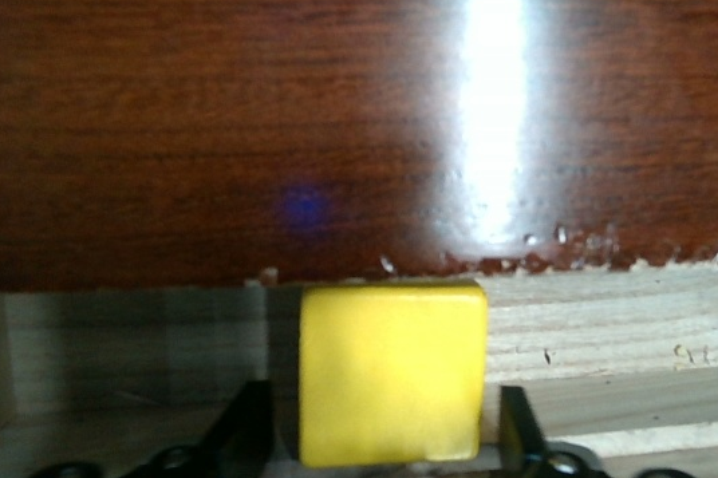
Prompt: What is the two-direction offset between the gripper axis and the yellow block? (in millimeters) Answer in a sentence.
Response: The alignment correction needed for the yellow block in the gripper's frame is 2 millimeters to the right and 28 millimeters up.

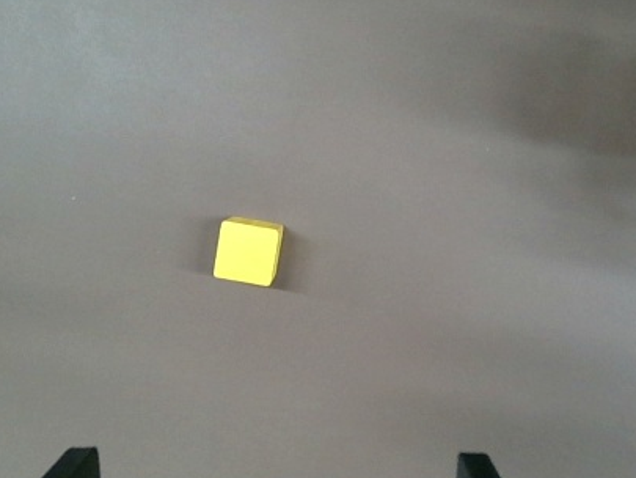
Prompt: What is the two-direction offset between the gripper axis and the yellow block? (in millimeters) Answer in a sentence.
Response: The alignment correction needed for the yellow block in the gripper's frame is 49 millimeters to the left and 15 millimeters up.

